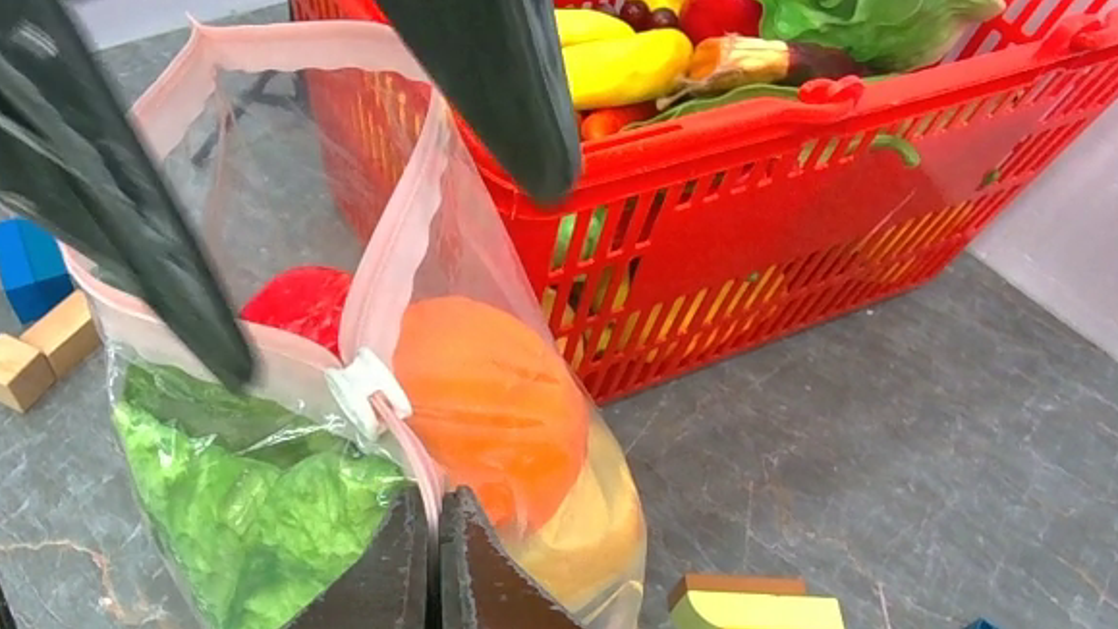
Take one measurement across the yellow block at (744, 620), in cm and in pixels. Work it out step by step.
Actual span: about 8.3 cm
Edge pixels: (672, 620), (840, 620)
Span in pixels = 840 - 672 = 168 px
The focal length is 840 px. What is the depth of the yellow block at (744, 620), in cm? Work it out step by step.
Depth = focal length * actual span / span in pixels = 840 * 8.3 / 168 = 41.5 cm
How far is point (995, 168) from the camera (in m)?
0.473
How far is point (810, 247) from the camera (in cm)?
45.4
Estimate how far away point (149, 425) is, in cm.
18.2
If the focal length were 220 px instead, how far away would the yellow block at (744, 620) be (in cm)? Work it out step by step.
Depth = focal length * actual span / span in pixels = 220 * 8.3 / 168 = 10.9 cm
